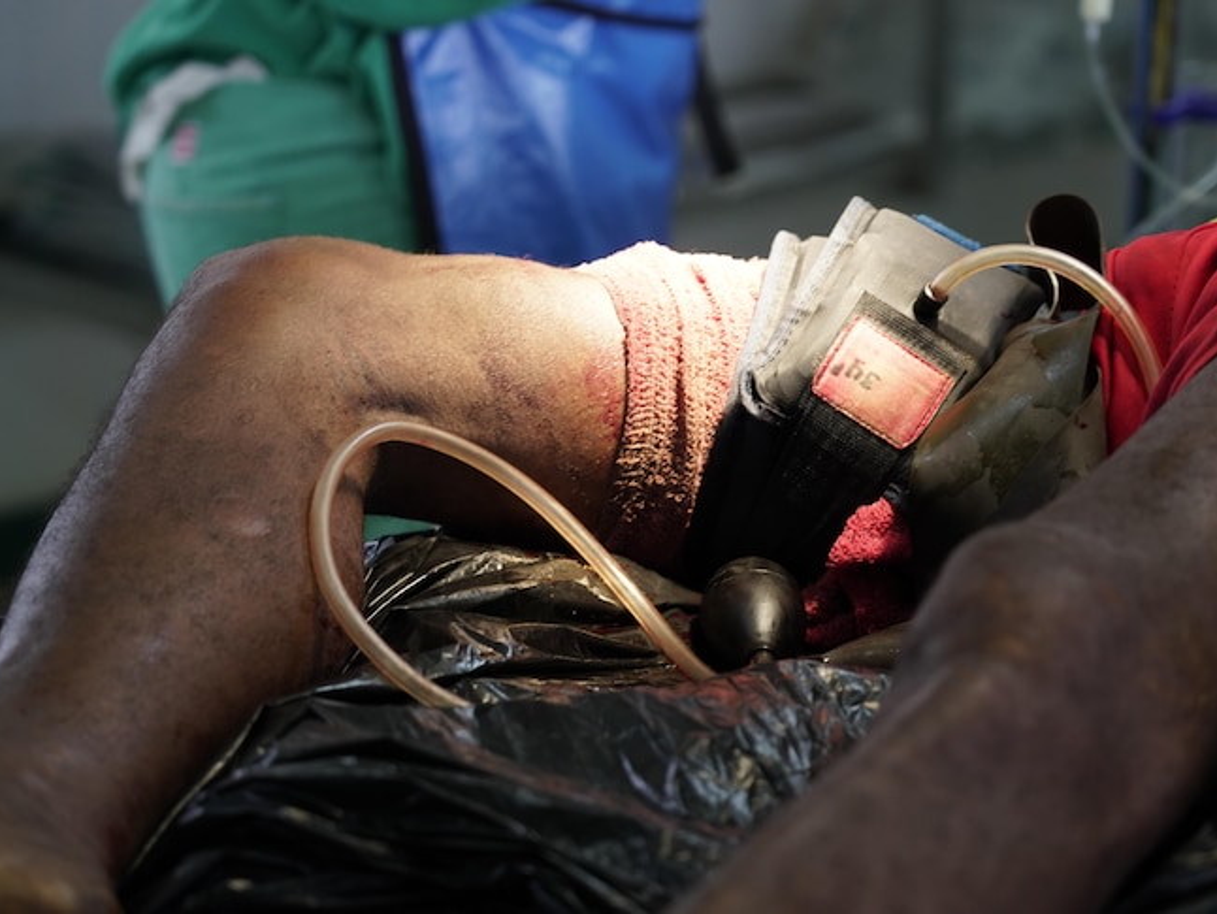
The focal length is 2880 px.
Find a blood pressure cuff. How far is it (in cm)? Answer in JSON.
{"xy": [843, 383], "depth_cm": 133.8}
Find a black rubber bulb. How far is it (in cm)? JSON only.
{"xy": [750, 615], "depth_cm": 130.5}
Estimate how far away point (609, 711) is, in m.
1.20
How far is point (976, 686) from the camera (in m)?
1.04
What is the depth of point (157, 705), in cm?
117.5
